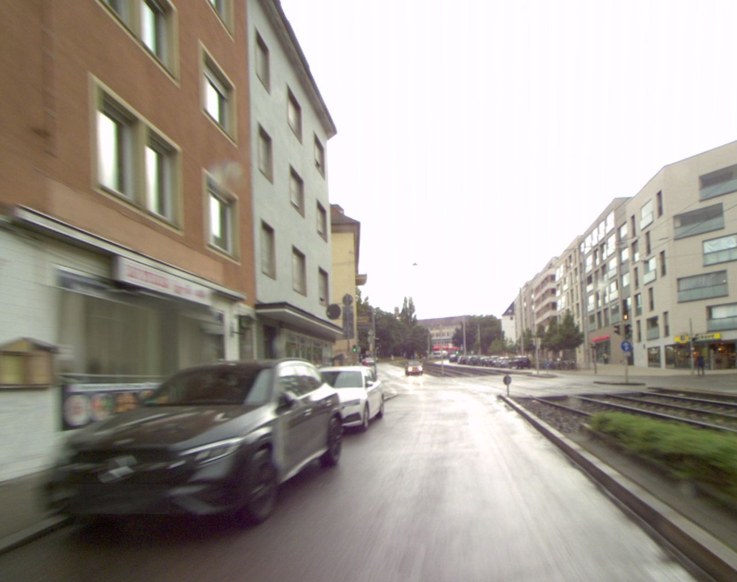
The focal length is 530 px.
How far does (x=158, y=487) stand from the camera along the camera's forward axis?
4541mm

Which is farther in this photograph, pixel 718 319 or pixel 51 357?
pixel 718 319

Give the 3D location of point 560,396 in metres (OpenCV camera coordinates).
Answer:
(7.79, 4.21, 19.93)

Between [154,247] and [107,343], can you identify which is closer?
[154,247]

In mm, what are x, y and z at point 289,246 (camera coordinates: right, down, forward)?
(-2680, -1488, 20242)

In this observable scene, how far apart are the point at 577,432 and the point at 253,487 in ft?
23.5

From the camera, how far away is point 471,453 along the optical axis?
882cm

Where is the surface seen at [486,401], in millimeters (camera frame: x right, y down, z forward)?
(4329, 4010, 18333)

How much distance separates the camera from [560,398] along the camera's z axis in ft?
65.1

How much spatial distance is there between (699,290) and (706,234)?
4857mm

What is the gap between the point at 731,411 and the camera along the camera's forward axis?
13321 millimetres

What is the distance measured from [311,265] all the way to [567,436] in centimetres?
1541

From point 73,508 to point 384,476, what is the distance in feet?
12.9

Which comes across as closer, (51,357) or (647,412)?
(51,357)

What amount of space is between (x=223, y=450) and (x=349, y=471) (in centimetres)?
351

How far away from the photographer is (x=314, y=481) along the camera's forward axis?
24.4 ft

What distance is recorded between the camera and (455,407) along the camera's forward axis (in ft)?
55.6

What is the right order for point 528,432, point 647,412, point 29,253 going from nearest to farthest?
1. point 29,253
2. point 528,432
3. point 647,412

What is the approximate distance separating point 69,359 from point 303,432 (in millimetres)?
4339

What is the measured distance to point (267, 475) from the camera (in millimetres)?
5460

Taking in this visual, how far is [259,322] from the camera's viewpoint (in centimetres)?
1667

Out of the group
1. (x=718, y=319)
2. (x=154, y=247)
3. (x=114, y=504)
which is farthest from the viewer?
(x=718, y=319)

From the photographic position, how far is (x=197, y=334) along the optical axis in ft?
42.4
